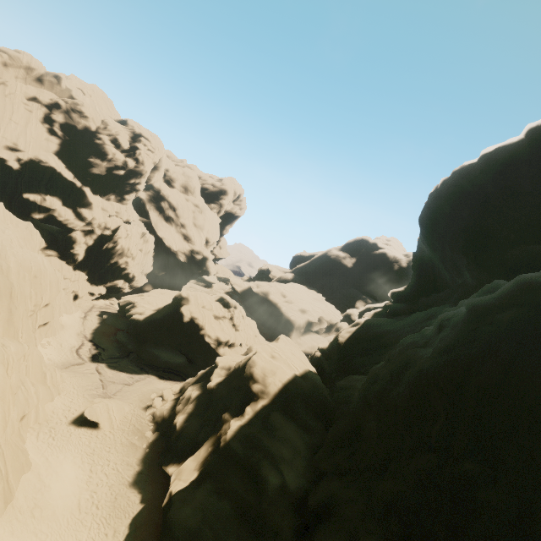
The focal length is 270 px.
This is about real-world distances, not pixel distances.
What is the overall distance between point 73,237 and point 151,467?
43.4 metres

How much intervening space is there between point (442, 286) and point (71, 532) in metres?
47.4

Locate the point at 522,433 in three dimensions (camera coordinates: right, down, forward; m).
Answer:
(10.10, 6.51, 10.83)

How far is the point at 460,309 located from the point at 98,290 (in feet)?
200

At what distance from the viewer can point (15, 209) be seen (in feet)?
151

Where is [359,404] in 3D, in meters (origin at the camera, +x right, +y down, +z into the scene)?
(7.21, 10.83, 21.86)

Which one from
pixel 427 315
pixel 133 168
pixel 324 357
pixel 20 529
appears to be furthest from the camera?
pixel 133 168

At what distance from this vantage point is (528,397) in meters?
10.9

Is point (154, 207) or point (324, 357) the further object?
point (154, 207)

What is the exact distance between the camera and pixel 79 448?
23.1 metres

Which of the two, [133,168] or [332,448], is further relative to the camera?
[133,168]

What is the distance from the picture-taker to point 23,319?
1035 inches

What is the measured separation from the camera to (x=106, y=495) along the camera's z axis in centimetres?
2030

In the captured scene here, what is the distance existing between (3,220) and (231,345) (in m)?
39.0

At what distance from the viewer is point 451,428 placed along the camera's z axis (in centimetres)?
1206

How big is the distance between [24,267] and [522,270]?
54702mm

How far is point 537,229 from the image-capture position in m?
27.2

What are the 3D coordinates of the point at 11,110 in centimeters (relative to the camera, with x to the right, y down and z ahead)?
(-4400, -2720, 4594)

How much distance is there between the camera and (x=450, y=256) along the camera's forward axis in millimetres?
36719

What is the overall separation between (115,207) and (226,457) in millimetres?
54059

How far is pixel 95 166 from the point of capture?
173ft

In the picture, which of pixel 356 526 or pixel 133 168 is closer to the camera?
pixel 356 526

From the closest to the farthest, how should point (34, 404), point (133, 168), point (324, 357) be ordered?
point (34, 404) → point (324, 357) → point (133, 168)
